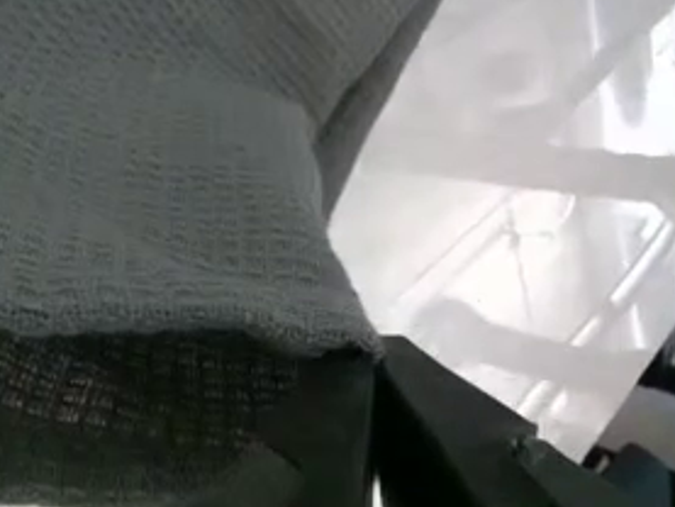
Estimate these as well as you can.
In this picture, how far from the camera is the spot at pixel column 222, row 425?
~123 mm
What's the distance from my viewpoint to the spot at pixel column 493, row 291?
~344 mm
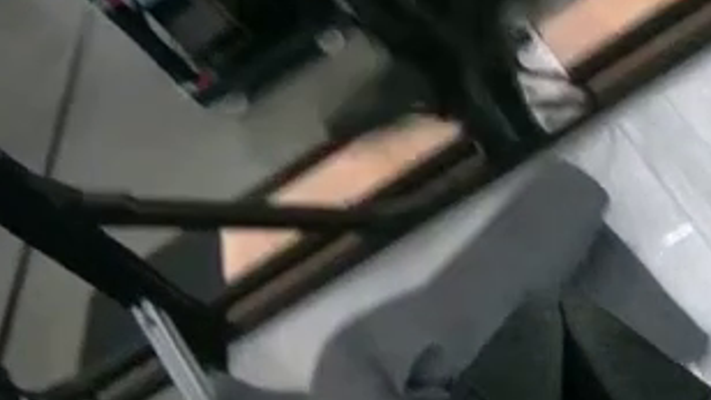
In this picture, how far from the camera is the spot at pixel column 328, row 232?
~731 mm
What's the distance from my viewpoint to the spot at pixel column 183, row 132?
~3101 mm
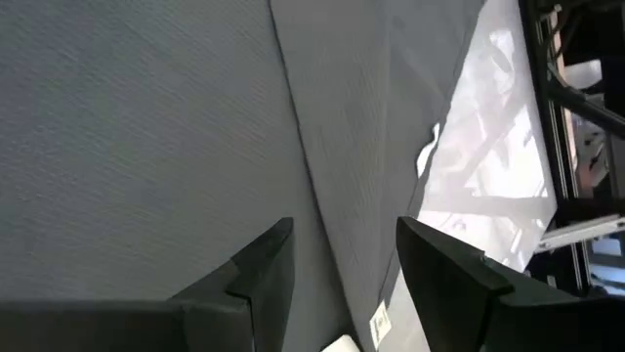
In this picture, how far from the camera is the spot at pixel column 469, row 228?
~380 mm
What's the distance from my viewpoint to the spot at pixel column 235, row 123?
~204 mm
